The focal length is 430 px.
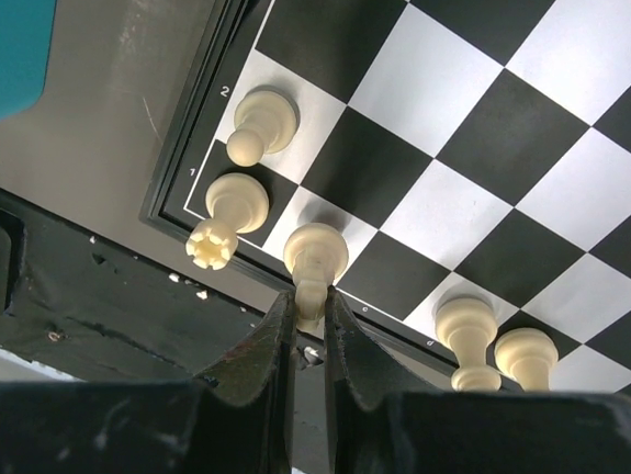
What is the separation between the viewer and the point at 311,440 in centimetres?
27.8

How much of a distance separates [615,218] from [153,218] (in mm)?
177

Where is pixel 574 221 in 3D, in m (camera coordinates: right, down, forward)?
(0.095, -0.006, 0.154)

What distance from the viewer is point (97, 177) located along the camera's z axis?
0.651 feet

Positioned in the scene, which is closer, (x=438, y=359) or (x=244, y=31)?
(x=244, y=31)

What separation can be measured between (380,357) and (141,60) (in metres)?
0.15

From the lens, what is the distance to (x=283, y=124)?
143 millimetres

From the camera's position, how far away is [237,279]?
0.22 m

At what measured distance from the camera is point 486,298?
179 mm

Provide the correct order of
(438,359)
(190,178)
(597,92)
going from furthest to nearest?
(438,359), (190,178), (597,92)

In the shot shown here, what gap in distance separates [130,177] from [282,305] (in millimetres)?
113

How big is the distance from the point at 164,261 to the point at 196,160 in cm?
7.7

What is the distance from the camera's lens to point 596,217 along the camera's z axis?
15.2 centimetres

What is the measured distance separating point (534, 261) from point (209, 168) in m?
0.13

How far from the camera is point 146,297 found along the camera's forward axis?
0.23 meters

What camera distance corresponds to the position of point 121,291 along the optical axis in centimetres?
23.3

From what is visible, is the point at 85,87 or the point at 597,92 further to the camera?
the point at 85,87

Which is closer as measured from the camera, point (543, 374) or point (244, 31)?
point (244, 31)

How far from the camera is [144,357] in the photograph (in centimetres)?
25.5

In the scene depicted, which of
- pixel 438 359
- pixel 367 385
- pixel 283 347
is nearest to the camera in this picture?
pixel 367 385

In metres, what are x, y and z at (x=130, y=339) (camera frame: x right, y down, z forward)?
(-0.107, 0.059, 0.249)

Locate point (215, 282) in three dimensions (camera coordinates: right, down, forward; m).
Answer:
(-0.051, 0.023, 0.223)

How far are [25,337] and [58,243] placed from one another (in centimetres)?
8.1
